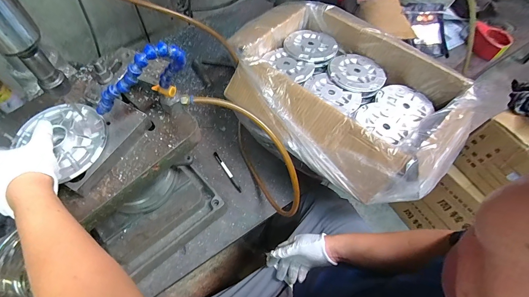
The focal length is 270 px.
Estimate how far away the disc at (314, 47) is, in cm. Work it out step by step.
Edges: (284, 39), (337, 52)
Physical size: about 14.6 cm
Size in the image = sqrt((337 - 284)^2 + (52 - 39)^2) = 55 px
Distance from the camera = focal length * physical size / size in the image = 270 * 14.6 / 55 = 71.7 cm
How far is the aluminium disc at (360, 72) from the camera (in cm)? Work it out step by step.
Edges: (327, 65), (385, 82)
Physical size: about 14.9 cm
Size in the image = sqrt((385 - 327)^2 + (82 - 65)^2) = 60 px
Distance from the camera = focal length * physical size / size in the image = 270 * 14.9 / 60 = 67.0 cm
